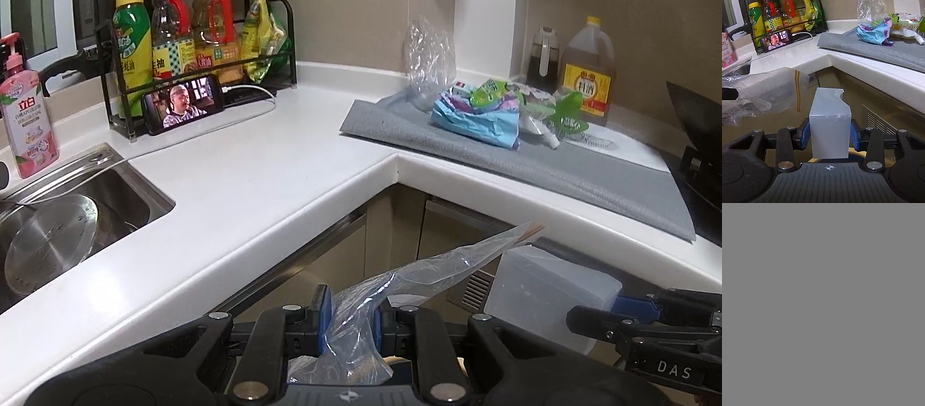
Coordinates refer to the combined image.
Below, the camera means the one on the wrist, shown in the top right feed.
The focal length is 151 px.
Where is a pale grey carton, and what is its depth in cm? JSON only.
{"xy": [830, 128], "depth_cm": 11.9}
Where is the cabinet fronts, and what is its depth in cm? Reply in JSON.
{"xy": [872, 96], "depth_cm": 35.0}
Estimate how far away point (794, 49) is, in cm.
58.3
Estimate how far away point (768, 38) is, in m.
0.688
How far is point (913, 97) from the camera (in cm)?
20.3
